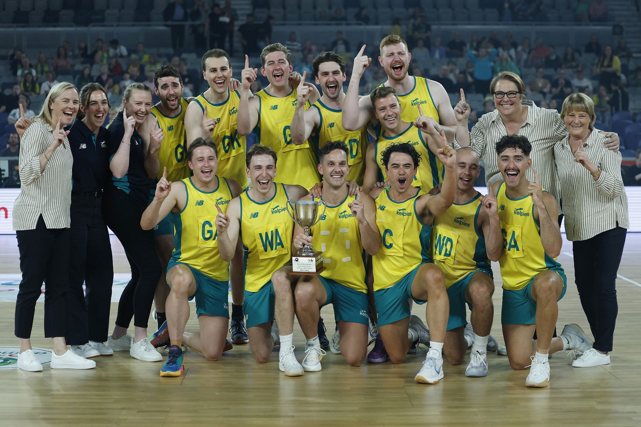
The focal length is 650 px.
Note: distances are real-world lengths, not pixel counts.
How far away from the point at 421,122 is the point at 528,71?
11268 mm

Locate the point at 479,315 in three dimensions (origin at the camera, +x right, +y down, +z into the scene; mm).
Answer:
(981, 631, 3990)

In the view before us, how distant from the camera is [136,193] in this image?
454cm

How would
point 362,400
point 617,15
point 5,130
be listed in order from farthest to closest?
point 617,15 → point 5,130 → point 362,400

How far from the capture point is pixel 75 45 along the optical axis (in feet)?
48.8

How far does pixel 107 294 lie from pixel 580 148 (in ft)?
10.9

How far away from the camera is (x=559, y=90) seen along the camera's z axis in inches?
533

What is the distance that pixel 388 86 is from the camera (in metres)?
4.70

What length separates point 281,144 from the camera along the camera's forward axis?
482 centimetres

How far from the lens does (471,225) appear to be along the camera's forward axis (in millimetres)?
4223

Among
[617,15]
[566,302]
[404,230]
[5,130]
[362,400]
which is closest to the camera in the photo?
[362,400]

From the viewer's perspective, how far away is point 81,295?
422 cm

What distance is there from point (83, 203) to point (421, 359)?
2457 millimetres

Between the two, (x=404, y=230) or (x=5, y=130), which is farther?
(x=5, y=130)

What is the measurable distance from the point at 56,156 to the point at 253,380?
184cm

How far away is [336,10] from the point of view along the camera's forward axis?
15.5 m

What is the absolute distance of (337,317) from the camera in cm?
437

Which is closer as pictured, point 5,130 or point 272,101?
point 272,101

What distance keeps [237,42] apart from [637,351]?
40.4ft

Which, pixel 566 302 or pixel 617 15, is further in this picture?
pixel 617 15

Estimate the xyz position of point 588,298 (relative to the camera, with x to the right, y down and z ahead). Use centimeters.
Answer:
(178, 57, 431)

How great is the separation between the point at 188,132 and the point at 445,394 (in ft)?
8.24

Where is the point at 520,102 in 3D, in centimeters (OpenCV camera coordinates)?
(137, -76, 443)
